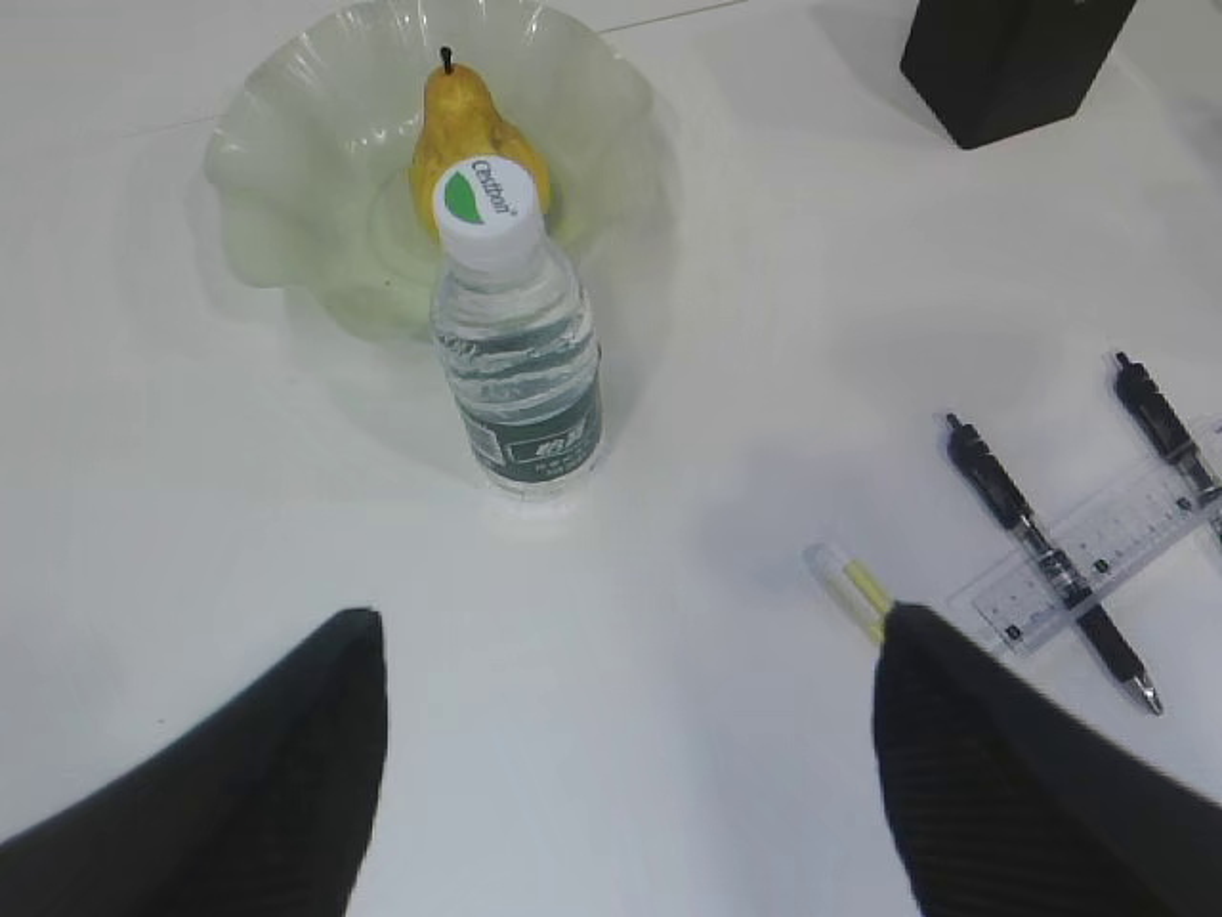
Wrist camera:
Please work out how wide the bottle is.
5.5 cm

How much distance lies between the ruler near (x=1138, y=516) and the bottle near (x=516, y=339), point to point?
28.4 cm

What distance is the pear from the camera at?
42.9 cm

